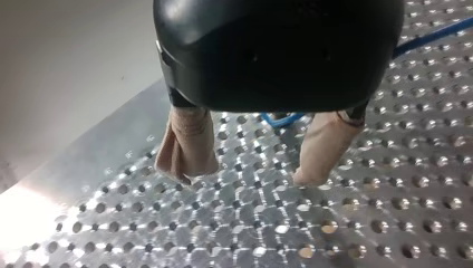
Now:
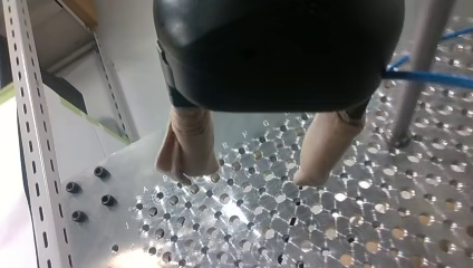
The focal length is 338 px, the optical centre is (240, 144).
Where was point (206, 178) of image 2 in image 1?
[89, 212]
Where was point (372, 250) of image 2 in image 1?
[280, 232]
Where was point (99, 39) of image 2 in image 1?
out of view
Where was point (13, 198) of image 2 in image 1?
out of view
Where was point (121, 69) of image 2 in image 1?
[16, 167]
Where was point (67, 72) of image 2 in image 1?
out of view
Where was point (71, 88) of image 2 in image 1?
out of view
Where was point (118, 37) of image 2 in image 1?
[11, 135]
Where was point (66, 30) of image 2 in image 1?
out of view
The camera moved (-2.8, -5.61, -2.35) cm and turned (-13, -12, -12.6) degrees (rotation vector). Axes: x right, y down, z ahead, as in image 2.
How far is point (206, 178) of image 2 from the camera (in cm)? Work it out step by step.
In image 1: (89, 212)
Lens distortion: small
Corrected for the turn = (89, 212) rotated by (13, 12, 12.6) degrees = (166, 108)
Shift in y = 108 - 178 = -70 px
Pixels from centre = 108 - 144 = -36 px
Depth = (focal length * move down - pixels from centre * move ahead) / shift = (338 * (-5.61) - (-36) * (-2.35)) / (-70) = (-1896.18 - 84.6) / (-70) = -1980.78 / (-70) = 28.3 cm
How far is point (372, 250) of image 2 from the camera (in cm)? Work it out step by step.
In image 1: (280, 232)
Lens distortion: small
Corrected for the turn = (280, 232) rotated by (13, 12, 12.6) degrees = (339, 170)
Shift in y = 170 - 250 = -80 px
Pixels from centre = 170 - 144 = 26 px
Depth = (focal length * move down - pixels from centre * move ahead) / shift = (338 * (-5.61) - 26 * (-2.35)) / (-80) = (-1896.18 - (-61.1)) / (-80) = -1835.08 / (-80) = 22.9 cm
